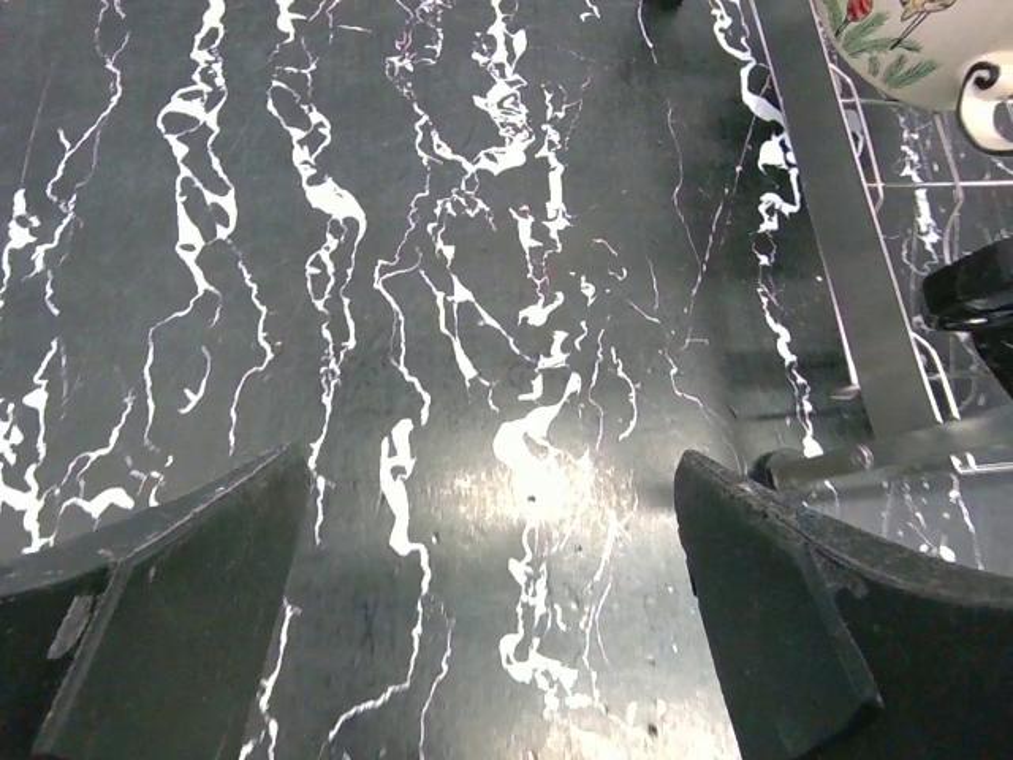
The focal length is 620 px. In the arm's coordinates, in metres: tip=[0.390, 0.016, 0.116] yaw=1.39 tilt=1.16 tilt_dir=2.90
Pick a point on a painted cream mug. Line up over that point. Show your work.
Painted cream mug: pixel (934, 54)
Spot straight below the gripper: (454, 503)
Offset right in the image ≈ 0.177 m
Offset up in the image ≈ 0.168 m
Image right, in the arm's axes = (cos(yaw), sin(yaw)) = (cos(1.39), sin(1.39)) = (0.180, 0.984)
Image up, in the arm's axes = (-sin(yaw), cos(yaw)) = (-0.984, 0.180)
Move = offset right × image right + offset up × image up = 0.177 × (0.180, 0.984) + 0.168 × (-0.984, 0.180) = (-0.133, 0.204) m
Goal = tip + move = (0.390, 0.016) + (-0.133, 0.204) = (0.257, 0.220) m
Length of the move = √((-0.133)² + 0.204²) = 0.244 m
Lined up to begin with (within 0.02 m)? 0.244 ≥ 0.02, so no
